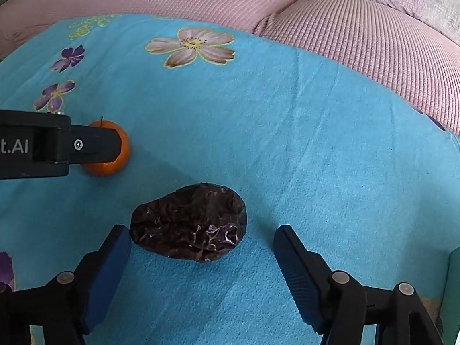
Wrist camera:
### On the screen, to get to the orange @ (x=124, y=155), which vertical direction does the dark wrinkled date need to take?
up

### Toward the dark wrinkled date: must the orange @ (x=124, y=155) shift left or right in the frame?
right

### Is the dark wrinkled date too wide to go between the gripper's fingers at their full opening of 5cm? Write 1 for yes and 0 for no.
0

